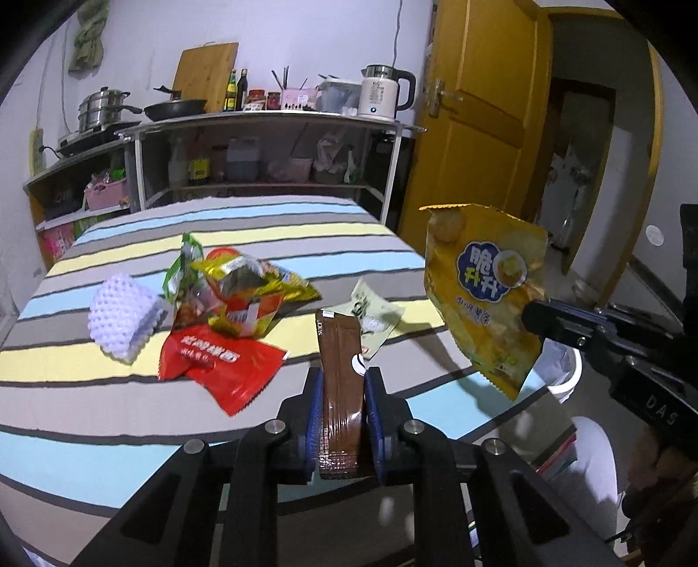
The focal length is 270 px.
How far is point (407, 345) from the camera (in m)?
0.221
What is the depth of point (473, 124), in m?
0.930
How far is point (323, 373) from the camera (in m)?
0.118
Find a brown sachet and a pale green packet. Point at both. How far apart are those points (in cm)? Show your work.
Brown sachet: pixel (345, 447), depth ~ 9.8 cm
Pale green packet: pixel (376, 315), depth ~ 24.7 cm
Offset in the image plane ~ 5.6 cm
Depth offset = 24.7 - 9.8 = 14.9 cm
Total distance = sqrt(offset in the image plane**2 + depth offset**2) = sqrt(5.6**2 + 14.9**2) = 15.9 cm
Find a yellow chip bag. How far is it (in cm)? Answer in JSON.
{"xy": [485, 257], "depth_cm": 13.6}
